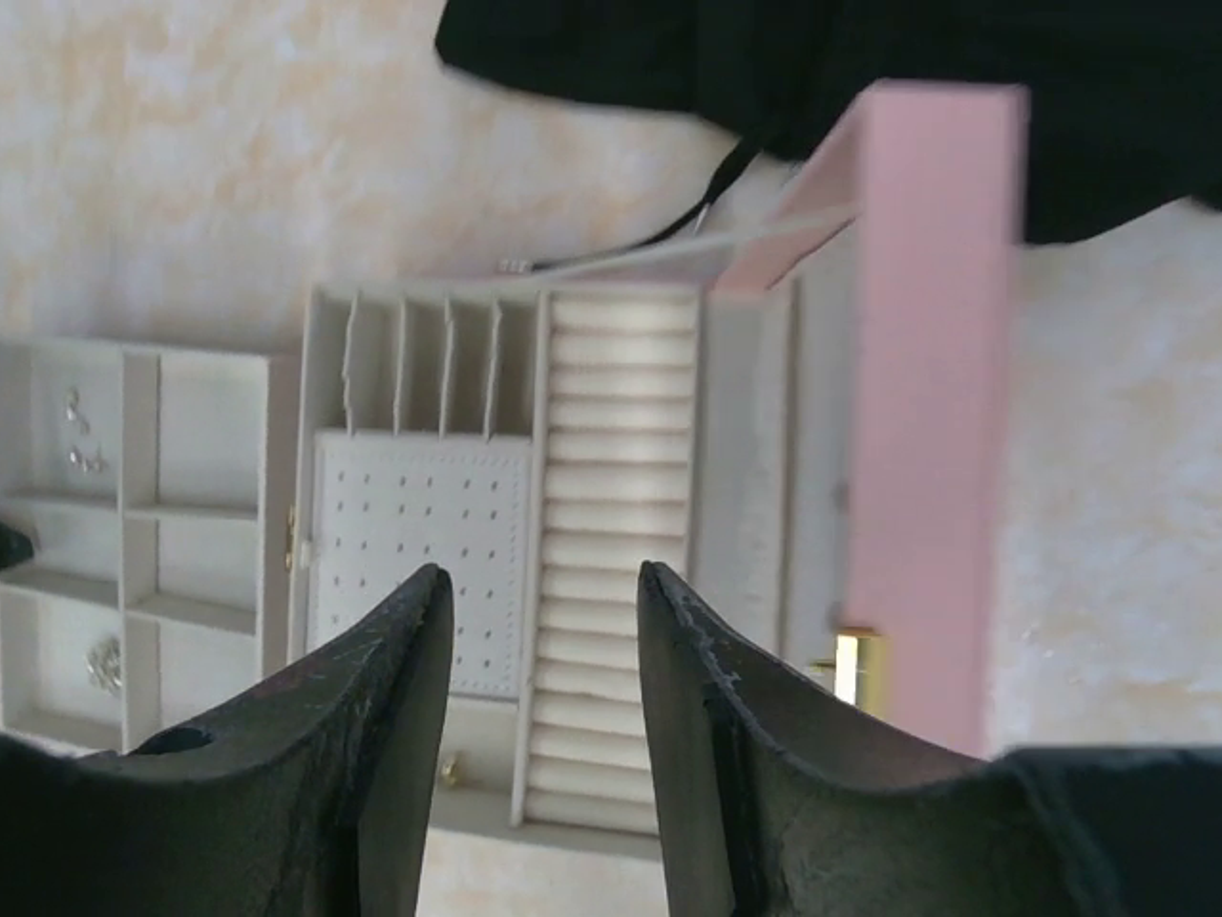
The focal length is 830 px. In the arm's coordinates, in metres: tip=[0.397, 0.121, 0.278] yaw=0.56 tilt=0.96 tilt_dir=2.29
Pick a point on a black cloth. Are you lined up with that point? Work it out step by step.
Black cloth: at (1203, 96)
Going straight down, the gripper lands at: (671, 543)
Error right in the picture ≈ 0.200 m
Error up in the picture ≈ 0.163 m
Picture right, in the arm's axes = (cos(yaw), sin(yaw)) = (cos(0.56), sin(0.56)) = (0.847, 0.531)
Picture up, in the arm's axes = (-sin(yaw), cos(yaw)) = (-0.531, 0.847)
Move = error right * picture right + error up * picture up = 0.200 * (0.847, 0.531) + 0.163 * (-0.531, 0.847) = (0.083, 0.244) m
Goal = tip + move = (0.397, 0.121) + (0.083, 0.244) = (0.480, 0.365) m
Distance to move = sqrt(0.083^2 + 0.244^2) = 0.258 m
Lined up (within 0.02 m)? 0.258 >= 0.02, so no
